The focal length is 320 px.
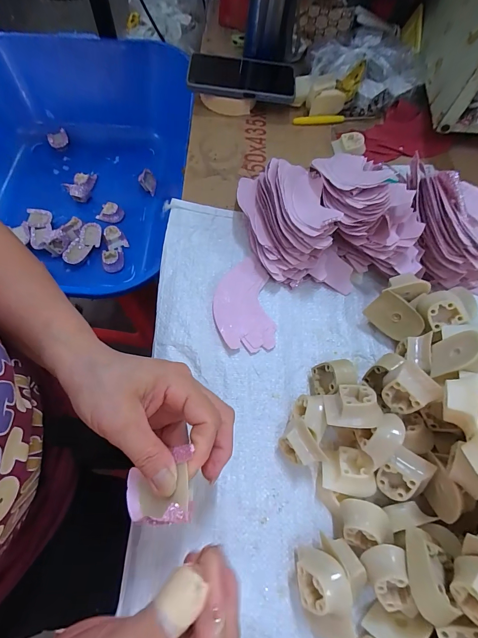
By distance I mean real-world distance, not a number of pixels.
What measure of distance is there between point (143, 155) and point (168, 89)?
0.150 metres

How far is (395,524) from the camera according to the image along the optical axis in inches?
11.19

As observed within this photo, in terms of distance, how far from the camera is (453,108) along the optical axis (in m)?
0.431

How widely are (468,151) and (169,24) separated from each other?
3.563 ft

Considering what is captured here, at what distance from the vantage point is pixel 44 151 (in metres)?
0.731

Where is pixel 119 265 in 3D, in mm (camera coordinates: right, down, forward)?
(-244, -109, 634)

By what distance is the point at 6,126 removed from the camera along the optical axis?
699mm

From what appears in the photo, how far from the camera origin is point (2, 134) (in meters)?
0.701

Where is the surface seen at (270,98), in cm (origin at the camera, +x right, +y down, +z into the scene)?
(4.4, -33.0, 48.4)

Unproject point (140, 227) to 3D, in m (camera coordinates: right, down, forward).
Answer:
(-0.212, -0.194, 0.667)

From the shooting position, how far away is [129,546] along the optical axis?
28.6cm

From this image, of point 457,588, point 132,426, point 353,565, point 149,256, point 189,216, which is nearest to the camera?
point 132,426

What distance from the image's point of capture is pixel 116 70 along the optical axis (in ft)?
2.297

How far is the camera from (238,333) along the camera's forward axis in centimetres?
36.7

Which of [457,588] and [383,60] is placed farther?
[383,60]

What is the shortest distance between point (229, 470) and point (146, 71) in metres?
0.795

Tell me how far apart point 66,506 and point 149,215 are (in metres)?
0.540

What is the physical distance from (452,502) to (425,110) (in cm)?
53.4

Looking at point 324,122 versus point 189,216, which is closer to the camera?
point 189,216

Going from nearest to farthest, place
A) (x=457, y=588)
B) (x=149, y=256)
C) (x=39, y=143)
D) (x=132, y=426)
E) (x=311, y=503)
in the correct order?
(x=132, y=426) < (x=457, y=588) < (x=311, y=503) < (x=149, y=256) < (x=39, y=143)

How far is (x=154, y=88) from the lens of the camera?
698 mm

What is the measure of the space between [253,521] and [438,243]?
336mm

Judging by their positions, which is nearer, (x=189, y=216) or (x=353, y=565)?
(x=353, y=565)
